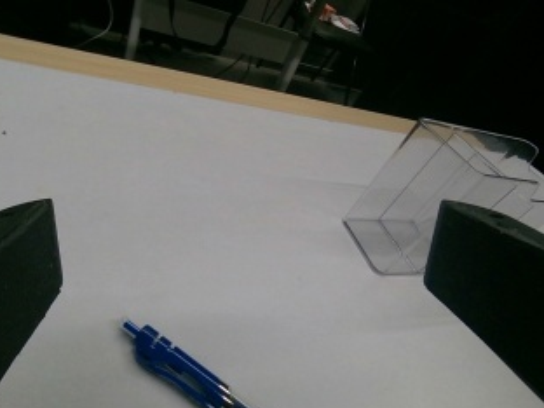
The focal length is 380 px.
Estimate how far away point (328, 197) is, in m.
0.341
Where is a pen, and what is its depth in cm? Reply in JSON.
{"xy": [163, 358], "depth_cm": 17.9}
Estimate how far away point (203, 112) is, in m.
0.377
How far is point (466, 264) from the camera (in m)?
0.085
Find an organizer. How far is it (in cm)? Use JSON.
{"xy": [455, 163], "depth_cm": 23.0}
